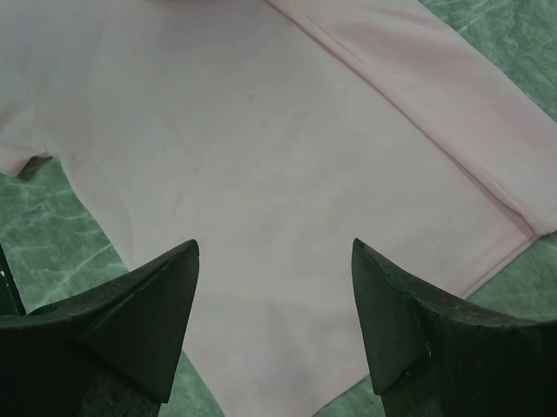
Estimate the camera's range to pixel (192, 115). Somewhere near 339 mm.
Based on this photo, what's the distance between pixel (255, 297) and pixel (192, 115)? Best guess: 187 mm.
Not the pixel distance, the real one: how far is pixel (352, 22) from pixel (280, 296)? Roughly 265 mm in a straight line.
Pixel (279, 58) — depth? Looks like 330 mm.
Depth estimate for pixel (352, 22), please. I'd estimate 321 mm.
Report the depth value at pixel (487, 180). Estimated at 291 mm.
